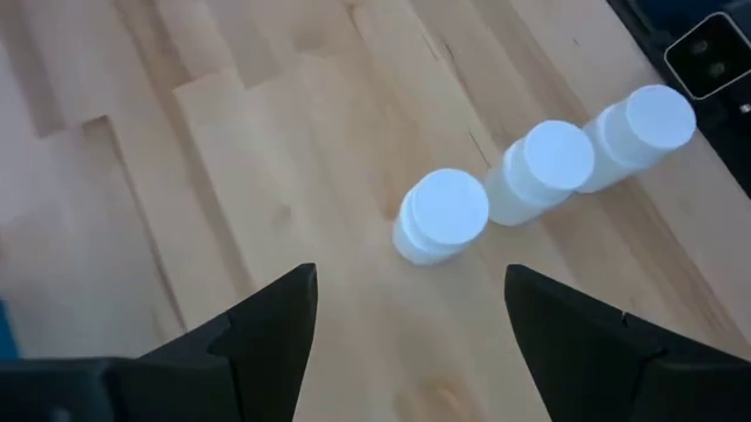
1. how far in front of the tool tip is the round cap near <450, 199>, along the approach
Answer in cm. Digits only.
7.1
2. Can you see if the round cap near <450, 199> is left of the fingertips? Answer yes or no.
no
